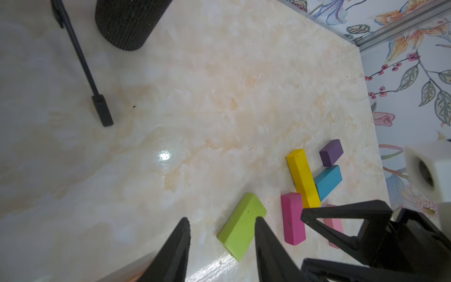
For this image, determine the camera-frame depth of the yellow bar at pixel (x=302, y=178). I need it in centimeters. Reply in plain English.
The camera sees the yellow bar at pixel (x=302, y=178) at a depth of 23.9 centimeters.
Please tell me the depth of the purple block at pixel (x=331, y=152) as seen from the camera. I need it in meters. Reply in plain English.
The range from the camera to the purple block at pixel (x=331, y=152) is 0.297 meters.
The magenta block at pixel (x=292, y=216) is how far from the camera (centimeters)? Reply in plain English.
The z-distance from the camera to the magenta block at pixel (x=292, y=216) is 21.6 centimeters.
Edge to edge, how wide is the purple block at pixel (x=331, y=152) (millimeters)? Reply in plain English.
To grasp the purple block at pixel (x=331, y=152), the gripper must open about 35 millimeters.
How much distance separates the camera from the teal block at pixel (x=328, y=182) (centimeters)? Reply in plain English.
The depth of the teal block at pixel (x=328, y=182) is 27.9 centimeters.
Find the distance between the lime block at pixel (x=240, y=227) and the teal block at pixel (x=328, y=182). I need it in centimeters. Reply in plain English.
Straight-line distance, the lime block at pixel (x=240, y=227) to the teal block at pixel (x=328, y=182): 20.1 centimeters.
